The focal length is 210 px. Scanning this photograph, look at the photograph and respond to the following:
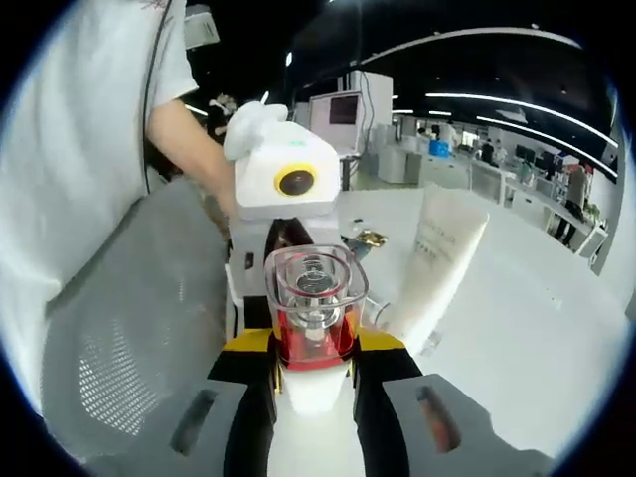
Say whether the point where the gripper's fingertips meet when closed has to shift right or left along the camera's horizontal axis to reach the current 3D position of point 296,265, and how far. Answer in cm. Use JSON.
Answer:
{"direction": "left", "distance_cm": 1.9}

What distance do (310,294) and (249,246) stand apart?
0.281ft

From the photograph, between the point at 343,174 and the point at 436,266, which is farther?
the point at 343,174

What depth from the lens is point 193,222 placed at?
338 mm

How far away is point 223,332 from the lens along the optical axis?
0.233 metres

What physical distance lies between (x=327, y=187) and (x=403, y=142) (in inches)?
149.85

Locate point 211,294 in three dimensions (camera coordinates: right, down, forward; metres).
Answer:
(-0.159, 0.085, 0.289)

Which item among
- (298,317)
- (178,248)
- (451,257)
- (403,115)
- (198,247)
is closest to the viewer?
(298,317)

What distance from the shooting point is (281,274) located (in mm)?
86

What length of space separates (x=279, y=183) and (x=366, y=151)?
14.716 feet

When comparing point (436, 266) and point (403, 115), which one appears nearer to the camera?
point (436, 266)

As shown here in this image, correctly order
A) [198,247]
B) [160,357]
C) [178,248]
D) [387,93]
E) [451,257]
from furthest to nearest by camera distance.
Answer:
[387,93] > [198,247] > [178,248] > [160,357] > [451,257]

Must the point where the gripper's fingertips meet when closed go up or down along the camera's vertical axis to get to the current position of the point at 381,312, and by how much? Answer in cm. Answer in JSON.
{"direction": "down", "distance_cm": 3.2}

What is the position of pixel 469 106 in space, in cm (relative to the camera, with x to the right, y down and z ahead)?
(354.2, -304.1, 310.8)

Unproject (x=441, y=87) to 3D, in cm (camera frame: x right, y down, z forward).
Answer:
(295.8, -353.7, 328.0)

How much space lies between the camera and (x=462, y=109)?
329.6cm

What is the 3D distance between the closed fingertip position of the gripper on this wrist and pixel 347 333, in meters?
0.041

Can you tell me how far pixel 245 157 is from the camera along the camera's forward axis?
0.121m

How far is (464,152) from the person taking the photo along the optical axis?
3617 mm

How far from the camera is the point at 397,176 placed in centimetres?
353.2

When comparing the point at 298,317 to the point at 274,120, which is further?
the point at 274,120

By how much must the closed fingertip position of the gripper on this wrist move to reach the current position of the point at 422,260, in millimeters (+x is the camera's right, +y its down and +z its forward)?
(68, -40, 12)

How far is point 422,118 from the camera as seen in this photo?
4091mm

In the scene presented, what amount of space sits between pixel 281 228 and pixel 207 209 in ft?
1.044

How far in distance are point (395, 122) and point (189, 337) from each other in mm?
5426

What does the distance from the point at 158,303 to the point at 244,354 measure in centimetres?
19.6

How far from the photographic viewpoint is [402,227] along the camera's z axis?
49.8cm
